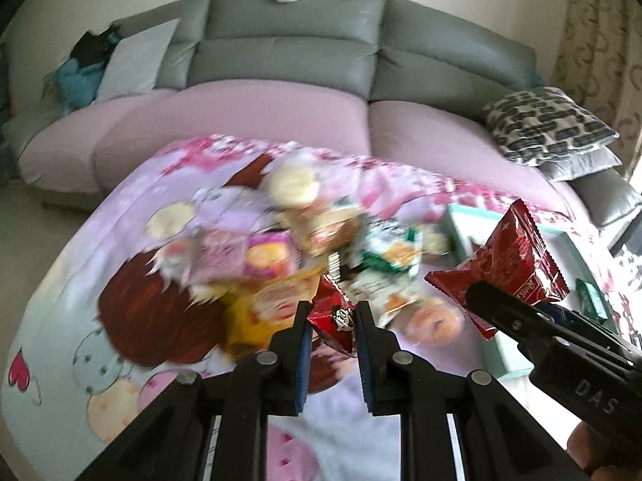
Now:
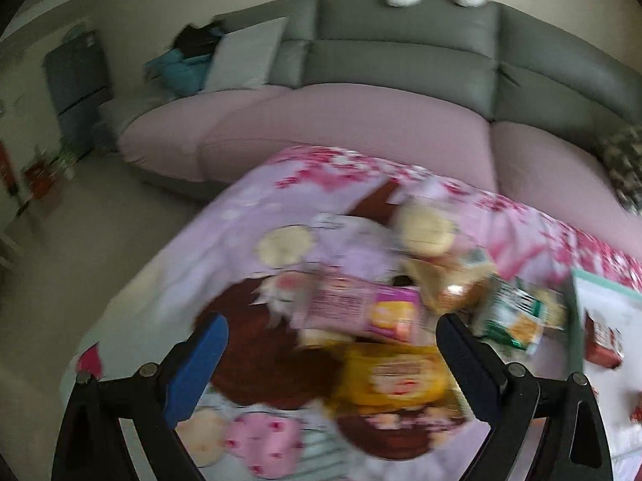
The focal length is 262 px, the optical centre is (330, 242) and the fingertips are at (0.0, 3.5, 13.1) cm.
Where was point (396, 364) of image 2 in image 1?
[274, 290]
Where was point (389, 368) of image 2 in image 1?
[269, 294]
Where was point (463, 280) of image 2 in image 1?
[331, 220]
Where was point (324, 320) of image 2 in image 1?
[207, 271]
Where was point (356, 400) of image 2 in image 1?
[247, 338]
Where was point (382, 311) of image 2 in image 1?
[257, 253]
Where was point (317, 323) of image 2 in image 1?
[201, 276]
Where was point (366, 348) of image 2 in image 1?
[249, 290]
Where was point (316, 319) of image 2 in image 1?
[200, 272]
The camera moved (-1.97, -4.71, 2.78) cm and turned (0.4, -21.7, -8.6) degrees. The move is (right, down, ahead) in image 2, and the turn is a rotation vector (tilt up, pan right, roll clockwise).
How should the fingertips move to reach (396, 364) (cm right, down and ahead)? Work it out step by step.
In image 1: (274, 290)
Lens distortion: too large to triangulate
Depth by eye ≈ 15.7 cm
Right of the camera ≈ 4.4 cm
Down from the camera ≈ 8.1 cm
Offset = (right, down, depth) - fingertips = (4.4, 8.1, 15.7) - (0.0, 3.5, 13.1) = (4.4, 4.6, 2.6) cm
Between the fingers? no
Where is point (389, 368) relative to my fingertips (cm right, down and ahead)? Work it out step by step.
In image 1: (269, 294)
Lens distortion: too large to triangulate
Depth by eye ≈ 15.7 cm
Right of the camera ≈ 4.0 cm
Down from the camera ≈ 8.3 cm
Offset = (right, down, depth) - fingertips = (4.0, 8.3, 15.7) - (0.0, 3.5, 13.1) = (4.0, 4.8, 2.6) cm
Between the fingers? no
